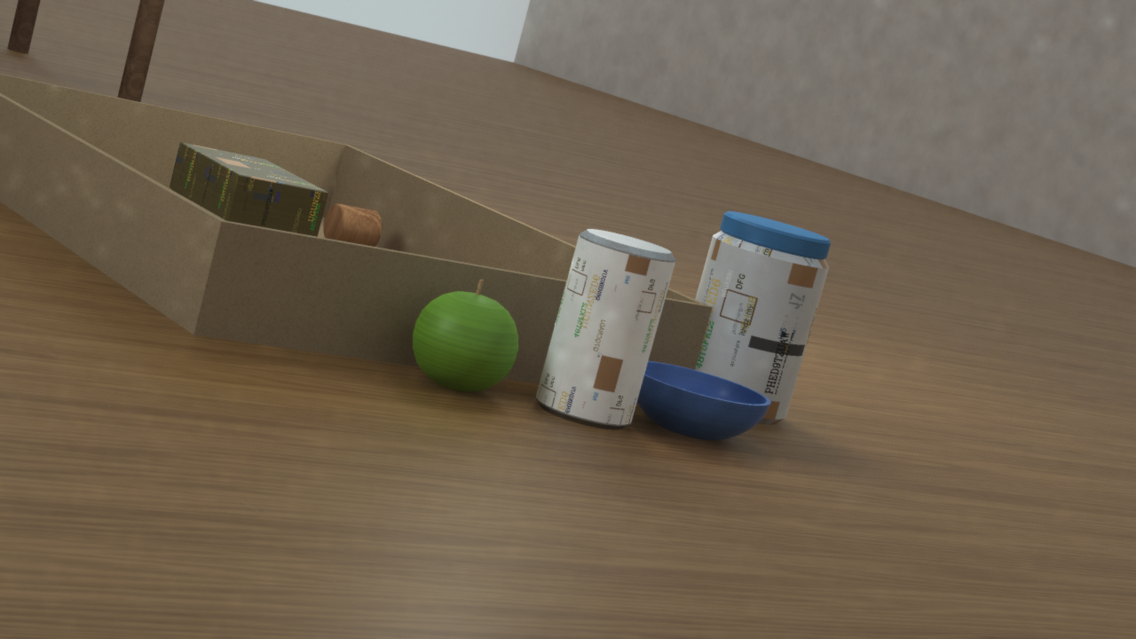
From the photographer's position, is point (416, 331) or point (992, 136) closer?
point (416, 331)

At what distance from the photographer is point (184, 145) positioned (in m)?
1.807

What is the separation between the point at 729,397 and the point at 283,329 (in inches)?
12.94

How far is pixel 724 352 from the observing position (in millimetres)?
1619

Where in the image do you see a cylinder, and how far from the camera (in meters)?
[352, 224], 1.934 meters

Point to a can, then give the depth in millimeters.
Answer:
(604, 329), 1441 millimeters

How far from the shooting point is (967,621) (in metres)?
1.197

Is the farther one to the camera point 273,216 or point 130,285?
point 273,216

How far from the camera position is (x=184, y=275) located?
143.1 cm

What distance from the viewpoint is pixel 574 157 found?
373.8 centimetres

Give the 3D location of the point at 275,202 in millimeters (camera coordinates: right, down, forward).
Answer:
(-228, -91, 1726)

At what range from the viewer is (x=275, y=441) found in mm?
1184

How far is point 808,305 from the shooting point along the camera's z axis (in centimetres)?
162.6

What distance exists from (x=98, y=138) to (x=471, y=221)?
0.350 m

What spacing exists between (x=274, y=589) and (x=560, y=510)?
299 millimetres

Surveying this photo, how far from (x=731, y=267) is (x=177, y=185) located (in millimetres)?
484

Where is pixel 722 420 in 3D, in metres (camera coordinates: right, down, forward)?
(0.104, 0.068, 1.489)

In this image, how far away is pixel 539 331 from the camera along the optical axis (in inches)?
60.95

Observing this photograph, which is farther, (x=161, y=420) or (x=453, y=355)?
(x=453, y=355)
